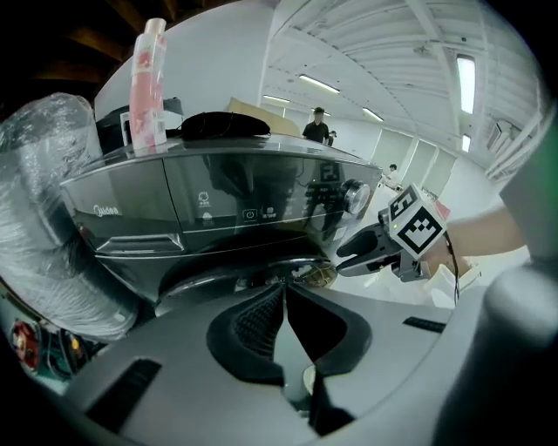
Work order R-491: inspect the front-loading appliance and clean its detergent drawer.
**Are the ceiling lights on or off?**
The ceiling lights are on.

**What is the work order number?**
The work order number is R-491.

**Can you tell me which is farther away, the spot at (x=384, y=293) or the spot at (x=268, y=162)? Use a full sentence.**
Checking the spot at (x=384, y=293) against the spot at (x=268, y=162), the farther from the camera turns out to be the spot at (x=384, y=293).

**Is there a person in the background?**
Yes, there is a person in the background.

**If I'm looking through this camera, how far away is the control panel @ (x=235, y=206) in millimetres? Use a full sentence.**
The range from the camera to the control panel @ (x=235, y=206) is 148 mm.

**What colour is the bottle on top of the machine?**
The bottle is pink.

